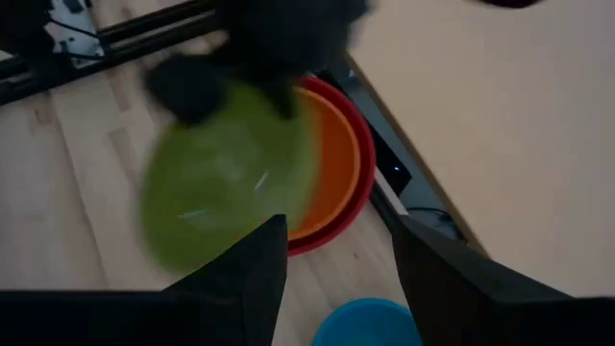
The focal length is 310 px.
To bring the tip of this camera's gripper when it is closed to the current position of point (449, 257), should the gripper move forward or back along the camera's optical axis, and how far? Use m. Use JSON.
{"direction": "back", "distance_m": 0.036}

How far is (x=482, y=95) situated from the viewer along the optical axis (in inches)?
21.41

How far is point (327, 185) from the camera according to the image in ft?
1.393

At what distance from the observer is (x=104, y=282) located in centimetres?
43.1

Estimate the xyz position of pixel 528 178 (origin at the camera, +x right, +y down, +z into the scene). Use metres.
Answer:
(0.346, 0.006, 0.483)

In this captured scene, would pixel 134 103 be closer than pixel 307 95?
No

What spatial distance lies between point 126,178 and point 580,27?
2.946ft

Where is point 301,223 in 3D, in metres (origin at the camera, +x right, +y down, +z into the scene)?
(-0.007, 0.061, 0.386)

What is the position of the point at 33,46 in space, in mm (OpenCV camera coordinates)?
(-425, -198, 479)

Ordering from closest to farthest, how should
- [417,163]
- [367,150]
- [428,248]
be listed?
[428,248] < [367,150] < [417,163]

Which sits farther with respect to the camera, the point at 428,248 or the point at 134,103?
the point at 134,103

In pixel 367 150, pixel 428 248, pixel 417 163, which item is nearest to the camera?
pixel 428 248

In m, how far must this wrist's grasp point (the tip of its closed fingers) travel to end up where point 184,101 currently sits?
0.151

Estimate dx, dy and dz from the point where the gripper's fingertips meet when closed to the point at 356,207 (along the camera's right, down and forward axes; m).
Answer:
(0.050, 0.021, 0.271)

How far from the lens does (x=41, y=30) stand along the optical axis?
470 millimetres

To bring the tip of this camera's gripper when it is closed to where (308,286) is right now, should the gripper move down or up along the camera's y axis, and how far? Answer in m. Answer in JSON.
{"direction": "down", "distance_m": 0.140}

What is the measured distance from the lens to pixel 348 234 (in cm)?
47.2

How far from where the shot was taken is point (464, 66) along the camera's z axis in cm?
56.8

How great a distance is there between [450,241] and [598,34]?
0.811 metres

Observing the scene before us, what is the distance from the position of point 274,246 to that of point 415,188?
1.517 ft

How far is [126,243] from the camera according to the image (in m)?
0.454

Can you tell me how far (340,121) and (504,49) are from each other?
0.397 metres

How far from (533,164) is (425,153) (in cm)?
17.5

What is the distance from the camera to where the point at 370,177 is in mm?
395

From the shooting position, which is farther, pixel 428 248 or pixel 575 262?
pixel 575 262

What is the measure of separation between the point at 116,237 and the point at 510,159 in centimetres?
62.0

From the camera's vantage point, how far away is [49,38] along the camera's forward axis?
500 millimetres
